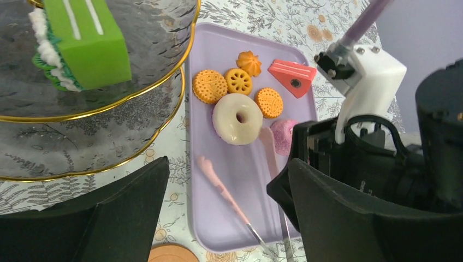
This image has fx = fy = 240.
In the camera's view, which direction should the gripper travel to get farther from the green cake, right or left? right
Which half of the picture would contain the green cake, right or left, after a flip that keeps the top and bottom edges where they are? right
